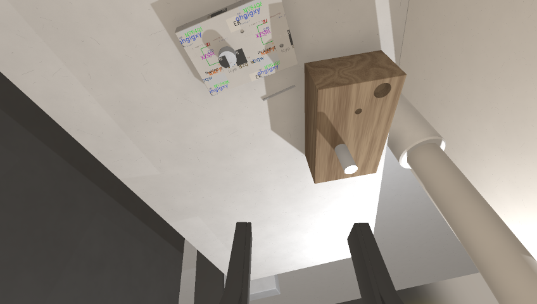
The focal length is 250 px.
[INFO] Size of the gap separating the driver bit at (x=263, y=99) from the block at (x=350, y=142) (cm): 1.4 centimetres
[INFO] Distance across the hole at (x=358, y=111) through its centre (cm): 0.9 centimetres
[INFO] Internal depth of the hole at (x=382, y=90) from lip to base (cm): 1.3 centimetres
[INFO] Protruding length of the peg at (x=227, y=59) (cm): 1.4 centimetres
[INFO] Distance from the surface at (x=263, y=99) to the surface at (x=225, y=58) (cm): 9.7 centimetres
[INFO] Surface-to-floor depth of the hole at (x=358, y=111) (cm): 0.7 centimetres
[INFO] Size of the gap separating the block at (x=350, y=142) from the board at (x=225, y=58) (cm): 1.5 centimetres
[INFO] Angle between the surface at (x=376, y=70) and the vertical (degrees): 0°
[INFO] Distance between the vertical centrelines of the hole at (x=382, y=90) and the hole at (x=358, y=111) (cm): 3.8 centimetres
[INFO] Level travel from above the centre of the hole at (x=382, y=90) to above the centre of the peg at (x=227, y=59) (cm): 19.0 centimetres
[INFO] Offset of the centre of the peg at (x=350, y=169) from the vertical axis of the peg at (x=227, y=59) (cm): 20.1 centimetres
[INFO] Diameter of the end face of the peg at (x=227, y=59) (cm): 2.1 centimetres
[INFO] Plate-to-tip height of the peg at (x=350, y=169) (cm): 4.3 centimetres
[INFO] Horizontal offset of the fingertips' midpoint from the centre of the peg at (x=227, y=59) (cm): 4.2 centimetres
